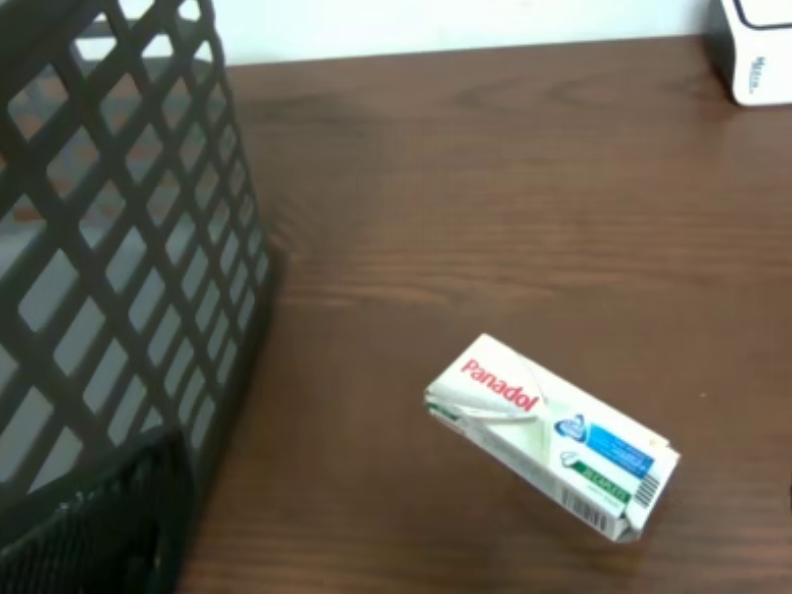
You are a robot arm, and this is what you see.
To be in line with the Panadol box at pixel (575,448), the fingertips should slide 40 millimetres right.
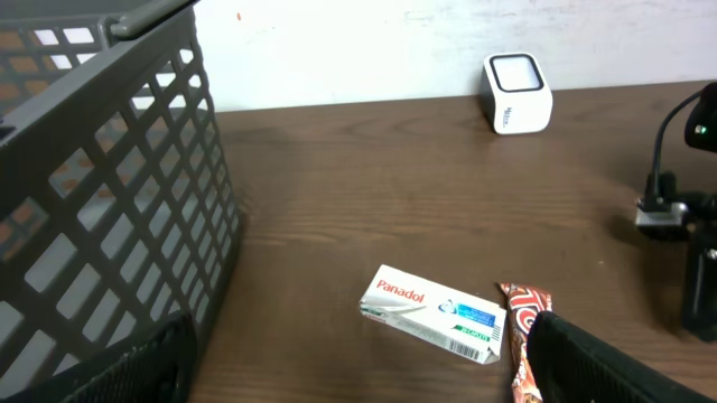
To be in line with the Panadol box at pixel (446,317), the fingertips should slide 76 millimetres right.
